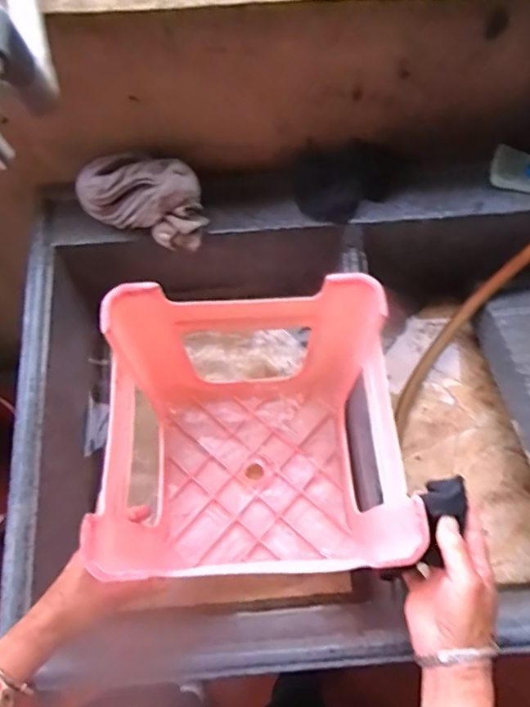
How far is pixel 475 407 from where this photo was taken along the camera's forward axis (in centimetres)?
79.2

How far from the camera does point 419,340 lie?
0.82 m

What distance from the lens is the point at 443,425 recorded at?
0.79 metres

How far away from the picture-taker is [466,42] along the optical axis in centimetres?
58.2

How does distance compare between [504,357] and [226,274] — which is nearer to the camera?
[504,357]

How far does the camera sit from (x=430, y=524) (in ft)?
1.53

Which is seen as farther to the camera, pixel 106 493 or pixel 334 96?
pixel 334 96

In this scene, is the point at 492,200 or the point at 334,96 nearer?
the point at 334,96

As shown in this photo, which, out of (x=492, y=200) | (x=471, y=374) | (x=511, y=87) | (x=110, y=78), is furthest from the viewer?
(x=471, y=374)

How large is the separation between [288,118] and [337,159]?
0.278 ft

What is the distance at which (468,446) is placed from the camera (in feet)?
2.52

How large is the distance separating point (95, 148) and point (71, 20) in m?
0.17

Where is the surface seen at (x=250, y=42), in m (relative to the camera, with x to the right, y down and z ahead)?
(-0.015, -0.323, 0.566)

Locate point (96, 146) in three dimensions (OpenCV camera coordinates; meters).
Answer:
(-0.207, -0.254, 0.671)

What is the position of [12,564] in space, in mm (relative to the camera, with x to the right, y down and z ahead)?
(-258, 216, 559)

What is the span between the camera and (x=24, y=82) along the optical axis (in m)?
0.41

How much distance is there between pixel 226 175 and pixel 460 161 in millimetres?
315

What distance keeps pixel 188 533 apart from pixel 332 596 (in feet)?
0.66

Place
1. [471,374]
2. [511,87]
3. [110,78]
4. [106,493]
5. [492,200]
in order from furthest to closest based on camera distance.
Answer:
[471,374], [492,200], [511,87], [110,78], [106,493]

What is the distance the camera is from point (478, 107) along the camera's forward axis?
0.66 m

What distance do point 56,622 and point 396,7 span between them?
0.66 m

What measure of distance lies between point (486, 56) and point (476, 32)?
37 millimetres

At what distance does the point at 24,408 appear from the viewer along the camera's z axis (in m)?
0.61
